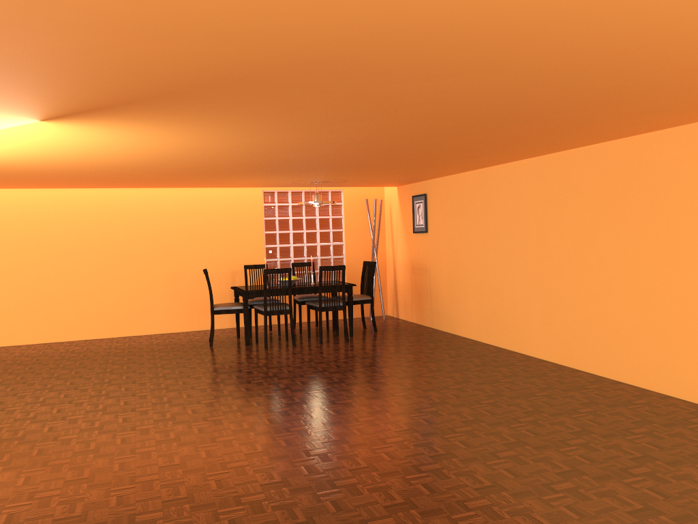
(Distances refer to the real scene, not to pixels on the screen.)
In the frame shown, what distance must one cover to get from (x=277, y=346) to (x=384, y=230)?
270 centimetres

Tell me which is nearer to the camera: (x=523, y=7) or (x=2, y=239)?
(x=523, y=7)

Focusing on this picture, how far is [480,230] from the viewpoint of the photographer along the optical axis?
596cm

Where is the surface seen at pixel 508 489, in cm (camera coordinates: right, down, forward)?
(68, 97, 258)

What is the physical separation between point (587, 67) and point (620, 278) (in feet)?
7.72

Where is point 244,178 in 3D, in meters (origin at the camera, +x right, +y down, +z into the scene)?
(-1.05, -0.84, 6.08)

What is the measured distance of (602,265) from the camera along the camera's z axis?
4.42 m

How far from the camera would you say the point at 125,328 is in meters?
7.16

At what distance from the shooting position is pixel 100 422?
12.3ft

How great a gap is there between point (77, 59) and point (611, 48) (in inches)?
70.9

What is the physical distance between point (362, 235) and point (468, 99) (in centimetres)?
534

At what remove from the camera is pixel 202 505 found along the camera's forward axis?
8.26 feet

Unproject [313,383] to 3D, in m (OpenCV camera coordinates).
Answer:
(-0.27, 0.92, 4.57)

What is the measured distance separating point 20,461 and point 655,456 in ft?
10.4

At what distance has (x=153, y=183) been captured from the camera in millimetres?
6258

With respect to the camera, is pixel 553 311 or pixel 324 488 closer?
pixel 324 488

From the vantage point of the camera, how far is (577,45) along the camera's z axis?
2.03 meters

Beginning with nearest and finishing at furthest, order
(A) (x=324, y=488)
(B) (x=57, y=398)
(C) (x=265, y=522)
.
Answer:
(C) (x=265, y=522), (A) (x=324, y=488), (B) (x=57, y=398)

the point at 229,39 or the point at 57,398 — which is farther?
the point at 57,398

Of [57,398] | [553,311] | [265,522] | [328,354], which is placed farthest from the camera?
[328,354]

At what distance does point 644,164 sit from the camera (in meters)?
4.02

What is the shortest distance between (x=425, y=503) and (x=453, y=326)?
4186mm

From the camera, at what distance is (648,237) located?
402 centimetres
